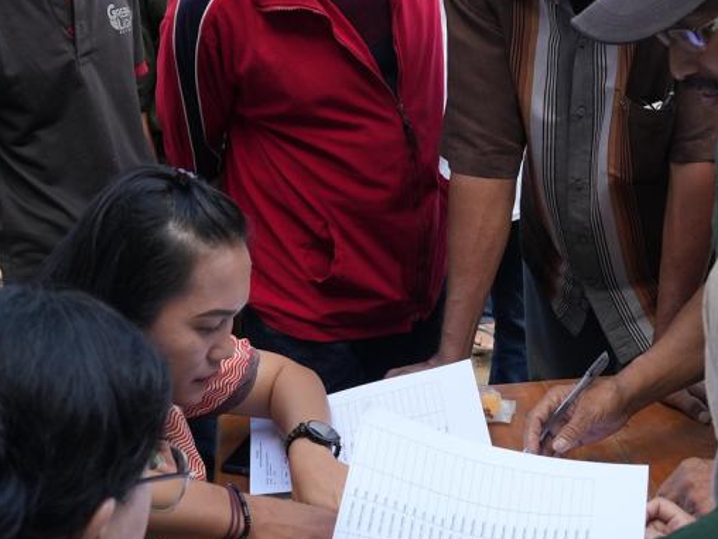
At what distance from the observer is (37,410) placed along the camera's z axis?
1.00 meters

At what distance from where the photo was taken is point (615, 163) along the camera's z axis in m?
2.38

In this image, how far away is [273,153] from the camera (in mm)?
2771

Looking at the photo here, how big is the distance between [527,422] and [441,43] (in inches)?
43.3

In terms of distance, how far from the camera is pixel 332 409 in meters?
2.15

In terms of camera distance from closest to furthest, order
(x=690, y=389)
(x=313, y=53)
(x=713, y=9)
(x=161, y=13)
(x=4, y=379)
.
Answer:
(x=4, y=379)
(x=713, y=9)
(x=690, y=389)
(x=313, y=53)
(x=161, y=13)

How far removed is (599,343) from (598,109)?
549 mm

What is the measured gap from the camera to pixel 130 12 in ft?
10.7

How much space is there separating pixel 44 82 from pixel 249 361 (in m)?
1.19

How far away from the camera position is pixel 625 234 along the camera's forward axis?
8.04 ft

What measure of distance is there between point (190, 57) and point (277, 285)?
523mm

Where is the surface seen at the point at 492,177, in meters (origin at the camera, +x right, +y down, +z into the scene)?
(0.27, -0.19, 2.56)

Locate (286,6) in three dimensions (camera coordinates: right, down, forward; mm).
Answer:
(-147, -533, 2617)

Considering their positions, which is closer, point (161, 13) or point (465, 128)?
point (465, 128)

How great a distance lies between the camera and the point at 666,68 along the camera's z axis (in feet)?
7.42

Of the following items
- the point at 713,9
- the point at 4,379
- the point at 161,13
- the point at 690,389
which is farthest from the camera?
the point at 161,13

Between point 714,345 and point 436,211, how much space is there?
1624mm

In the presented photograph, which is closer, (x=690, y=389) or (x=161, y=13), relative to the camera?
(x=690, y=389)

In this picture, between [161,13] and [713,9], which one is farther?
[161,13]

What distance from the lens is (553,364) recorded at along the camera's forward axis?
9.41 feet

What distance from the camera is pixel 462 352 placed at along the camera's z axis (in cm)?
252

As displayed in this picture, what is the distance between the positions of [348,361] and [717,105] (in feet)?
4.06

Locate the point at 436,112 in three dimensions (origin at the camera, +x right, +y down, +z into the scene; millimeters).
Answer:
(176, -352, 2867)
